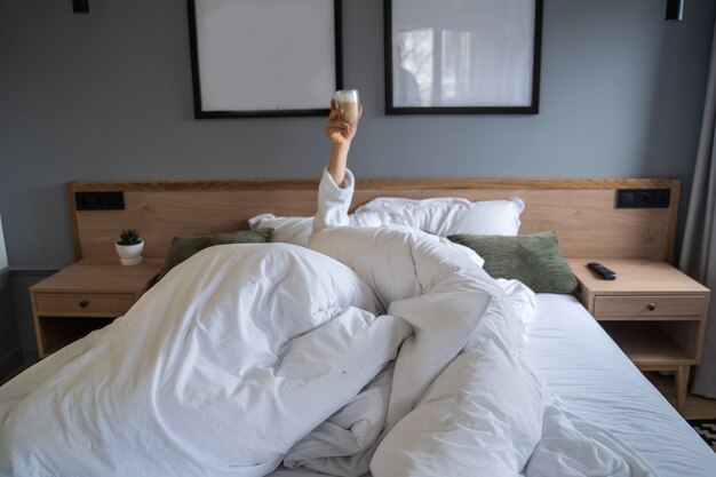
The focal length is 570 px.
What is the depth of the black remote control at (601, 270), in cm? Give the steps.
Edge pixels: (587, 263), (615, 279)
Real span across the view ≈ 12.9 cm
Span in pixels = √((615 − 587)² + (279 − 263)²) = 32 px
Distance = focal length × real span / span in pixels = 570 × 12.9 / 32 = 229.8 cm
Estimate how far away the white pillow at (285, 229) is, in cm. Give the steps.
Edge pixels: (248, 226), (312, 230)
Real span across the view ≈ 27.0 cm
Span in pixels = √((312 − 248)² + (230 − 226)²) = 64 px
Distance = focal length × real span / span in pixels = 570 × 27.0 / 64 = 240.5 cm
